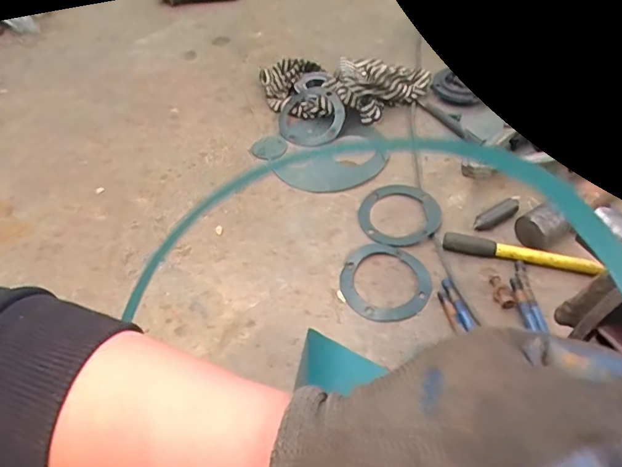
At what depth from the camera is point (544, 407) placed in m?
0.14

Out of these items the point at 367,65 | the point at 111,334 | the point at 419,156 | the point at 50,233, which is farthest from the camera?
the point at 367,65

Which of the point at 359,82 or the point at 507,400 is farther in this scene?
the point at 359,82

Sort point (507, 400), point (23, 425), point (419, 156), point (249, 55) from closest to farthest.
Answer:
point (507, 400) < point (23, 425) < point (419, 156) < point (249, 55)

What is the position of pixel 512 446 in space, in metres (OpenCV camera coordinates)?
(0.054, 0.057, 0.132)

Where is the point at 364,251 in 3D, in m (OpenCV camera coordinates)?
(0.094, 0.031, 0.860)

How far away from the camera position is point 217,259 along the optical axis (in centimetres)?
84.8

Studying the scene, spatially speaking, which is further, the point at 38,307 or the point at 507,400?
the point at 38,307

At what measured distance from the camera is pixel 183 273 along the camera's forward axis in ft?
2.69

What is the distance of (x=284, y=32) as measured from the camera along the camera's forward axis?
146.2 cm

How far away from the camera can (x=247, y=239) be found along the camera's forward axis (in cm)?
88.3

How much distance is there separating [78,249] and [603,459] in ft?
3.11

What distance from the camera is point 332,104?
3.729 feet

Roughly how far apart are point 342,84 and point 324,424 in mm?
1051

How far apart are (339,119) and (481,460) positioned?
1.04 meters

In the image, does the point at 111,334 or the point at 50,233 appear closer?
the point at 111,334

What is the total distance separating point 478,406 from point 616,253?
84 mm

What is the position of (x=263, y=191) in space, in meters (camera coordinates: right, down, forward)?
(-0.089, -0.079, 0.935)

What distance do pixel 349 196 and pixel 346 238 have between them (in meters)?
0.11

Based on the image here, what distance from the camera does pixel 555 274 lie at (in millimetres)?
825

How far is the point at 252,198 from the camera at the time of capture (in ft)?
3.06

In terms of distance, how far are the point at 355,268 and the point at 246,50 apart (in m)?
0.85

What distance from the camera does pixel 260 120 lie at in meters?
1.20
